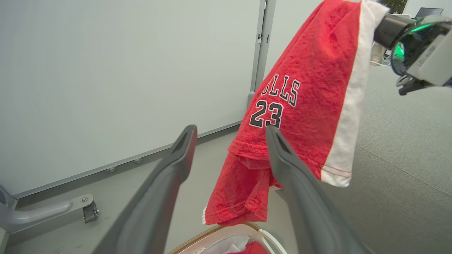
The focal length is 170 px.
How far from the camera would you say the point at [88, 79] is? 47.1cm
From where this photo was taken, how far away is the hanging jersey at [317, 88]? 15.7cm
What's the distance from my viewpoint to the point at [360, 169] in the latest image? 38.3cm
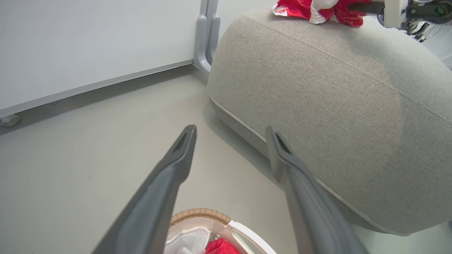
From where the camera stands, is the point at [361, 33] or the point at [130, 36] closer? the point at [361, 33]
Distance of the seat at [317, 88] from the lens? 28.8cm
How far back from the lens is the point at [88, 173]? 36.4cm
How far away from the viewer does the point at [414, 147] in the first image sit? 36.0cm
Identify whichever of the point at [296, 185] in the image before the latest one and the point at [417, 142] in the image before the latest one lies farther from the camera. the point at [417, 142] in the image before the latest one
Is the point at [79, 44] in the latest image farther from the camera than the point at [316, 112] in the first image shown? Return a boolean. true
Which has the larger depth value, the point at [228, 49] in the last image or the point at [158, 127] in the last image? the point at [158, 127] in the last image
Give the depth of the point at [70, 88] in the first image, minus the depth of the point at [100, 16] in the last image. 7.7cm
